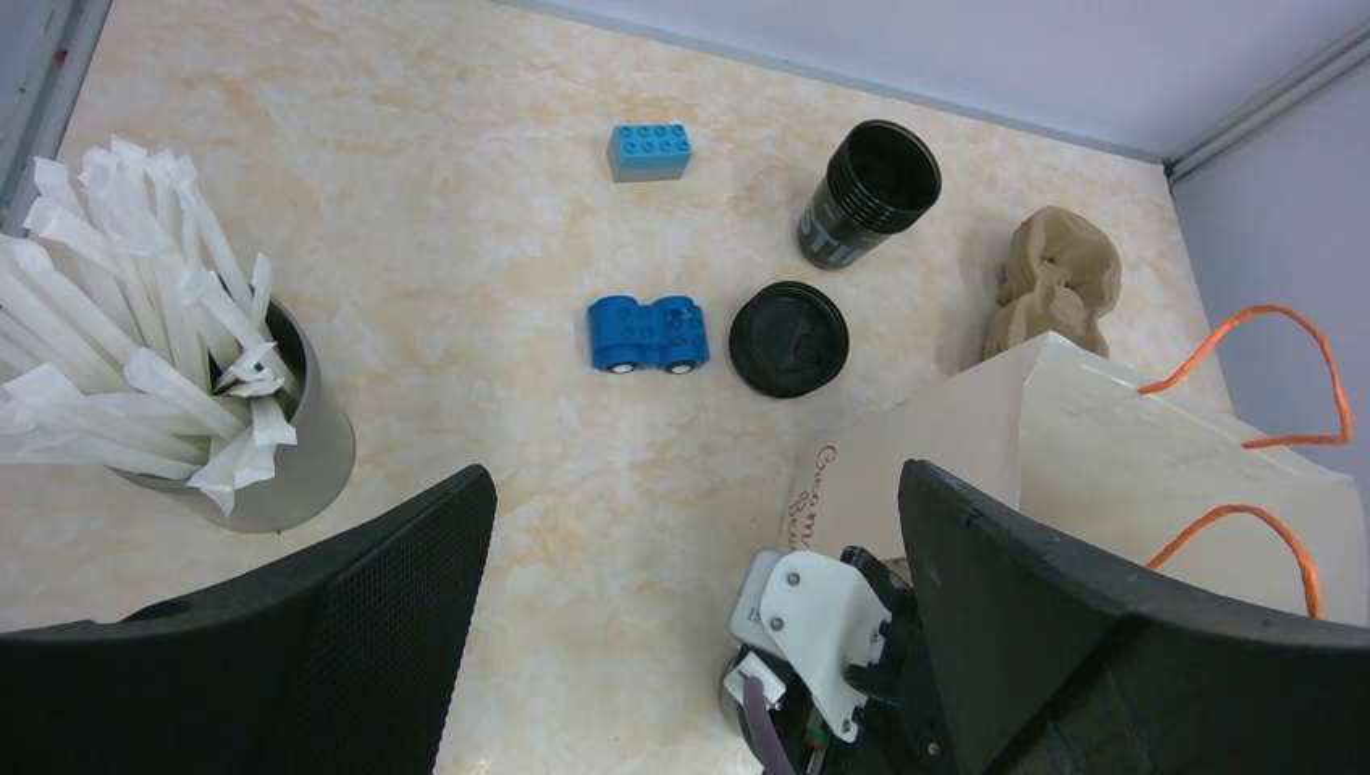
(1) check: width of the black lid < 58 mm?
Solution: Nope.
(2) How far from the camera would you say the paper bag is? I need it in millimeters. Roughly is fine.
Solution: Around 437 mm.
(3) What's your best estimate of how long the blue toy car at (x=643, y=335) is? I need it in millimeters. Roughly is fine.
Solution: Around 94 mm.
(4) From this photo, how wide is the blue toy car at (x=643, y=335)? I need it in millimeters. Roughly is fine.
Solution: Around 48 mm.
